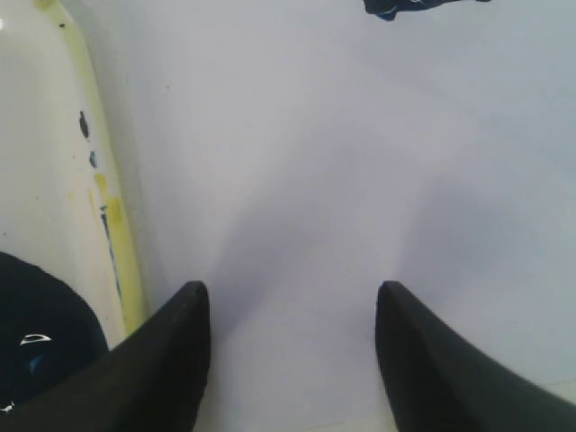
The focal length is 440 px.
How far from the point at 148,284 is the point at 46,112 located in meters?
0.062

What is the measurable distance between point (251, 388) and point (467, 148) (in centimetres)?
9.7

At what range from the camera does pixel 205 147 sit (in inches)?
5.53

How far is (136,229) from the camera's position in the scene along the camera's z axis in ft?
0.437

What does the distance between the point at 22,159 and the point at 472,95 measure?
14.1cm

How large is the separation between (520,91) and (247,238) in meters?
0.098

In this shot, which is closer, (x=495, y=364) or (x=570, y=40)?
(x=495, y=364)

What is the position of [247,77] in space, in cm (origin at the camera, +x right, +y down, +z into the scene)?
(-1.3, -3.8, 14.4)

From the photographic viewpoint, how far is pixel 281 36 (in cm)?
14.7

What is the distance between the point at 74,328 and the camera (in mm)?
126

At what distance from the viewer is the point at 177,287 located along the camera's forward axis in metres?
0.132

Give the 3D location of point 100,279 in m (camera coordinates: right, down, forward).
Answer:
(-0.052, 0.023, 0.125)

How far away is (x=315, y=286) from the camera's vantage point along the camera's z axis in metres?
0.133

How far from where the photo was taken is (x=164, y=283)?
133 mm

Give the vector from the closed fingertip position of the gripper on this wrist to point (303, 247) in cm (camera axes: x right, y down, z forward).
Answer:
(0.4, -1.6, 1.5)

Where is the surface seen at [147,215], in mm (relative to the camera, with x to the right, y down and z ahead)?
(-43, 6, 136)

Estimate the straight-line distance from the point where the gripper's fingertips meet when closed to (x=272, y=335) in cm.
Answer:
1.5

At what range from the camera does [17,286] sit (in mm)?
128

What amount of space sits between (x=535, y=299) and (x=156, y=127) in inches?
4.97

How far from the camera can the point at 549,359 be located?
128mm

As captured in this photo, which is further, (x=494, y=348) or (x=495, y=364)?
(x=494, y=348)

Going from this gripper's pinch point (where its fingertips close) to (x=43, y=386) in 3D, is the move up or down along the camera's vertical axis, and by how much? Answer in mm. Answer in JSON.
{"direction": "down", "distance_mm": 20}

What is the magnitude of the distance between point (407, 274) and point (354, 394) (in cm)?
3.8

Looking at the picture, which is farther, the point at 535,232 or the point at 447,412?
the point at 535,232

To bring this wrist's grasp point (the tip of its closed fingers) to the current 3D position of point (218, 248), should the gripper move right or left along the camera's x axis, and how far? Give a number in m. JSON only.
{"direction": "left", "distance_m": 0.022}
